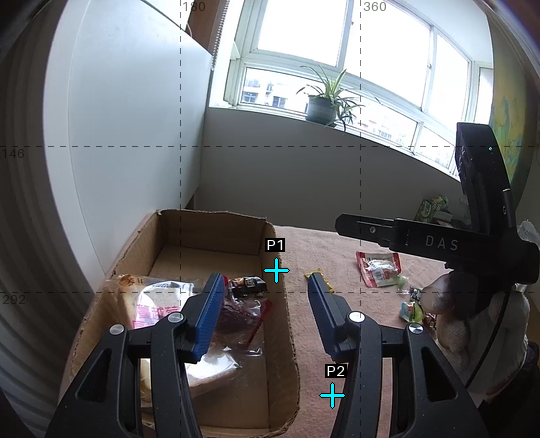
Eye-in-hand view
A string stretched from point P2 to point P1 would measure 15.3 centimetres.
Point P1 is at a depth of 22.2 centimetres.
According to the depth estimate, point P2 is 14.8 centimetres from the camera.
